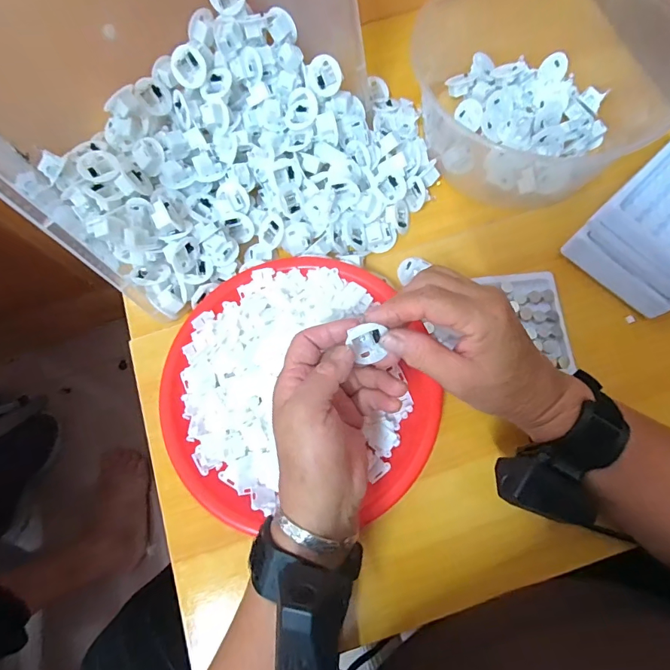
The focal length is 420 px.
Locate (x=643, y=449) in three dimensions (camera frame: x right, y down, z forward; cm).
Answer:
(21.4, 7.9, 29.4)

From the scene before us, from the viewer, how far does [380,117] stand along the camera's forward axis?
17.12 inches

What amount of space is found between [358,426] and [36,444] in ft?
2.54

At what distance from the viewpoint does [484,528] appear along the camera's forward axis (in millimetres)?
347

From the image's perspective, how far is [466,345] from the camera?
27.3cm

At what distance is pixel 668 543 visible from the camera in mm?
283

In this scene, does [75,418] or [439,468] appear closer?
[439,468]

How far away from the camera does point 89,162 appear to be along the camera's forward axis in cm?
36.3

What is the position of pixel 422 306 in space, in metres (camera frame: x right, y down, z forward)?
(0.055, -0.018, 0.266)

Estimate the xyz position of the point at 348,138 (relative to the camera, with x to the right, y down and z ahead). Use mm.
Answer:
(14, -191, 412)

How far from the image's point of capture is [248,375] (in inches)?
14.54

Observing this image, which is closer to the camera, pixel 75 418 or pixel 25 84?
pixel 25 84

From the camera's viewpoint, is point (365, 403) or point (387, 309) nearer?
point (387, 309)

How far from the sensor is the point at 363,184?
1.380 ft

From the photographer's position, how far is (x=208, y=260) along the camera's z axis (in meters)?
0.39

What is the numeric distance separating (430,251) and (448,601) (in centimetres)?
30.1

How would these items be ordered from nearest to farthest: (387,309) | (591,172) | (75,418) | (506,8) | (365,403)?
(387,309) < (365,403) < (591,172) < (506,8) < (75,418)

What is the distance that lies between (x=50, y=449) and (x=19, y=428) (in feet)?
0.25

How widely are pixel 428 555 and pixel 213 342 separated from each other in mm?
252

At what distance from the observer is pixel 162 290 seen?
0.37 metres

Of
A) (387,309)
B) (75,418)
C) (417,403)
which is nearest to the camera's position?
(387,309)

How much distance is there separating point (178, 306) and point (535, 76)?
435mm

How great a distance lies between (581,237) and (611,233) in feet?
0.09
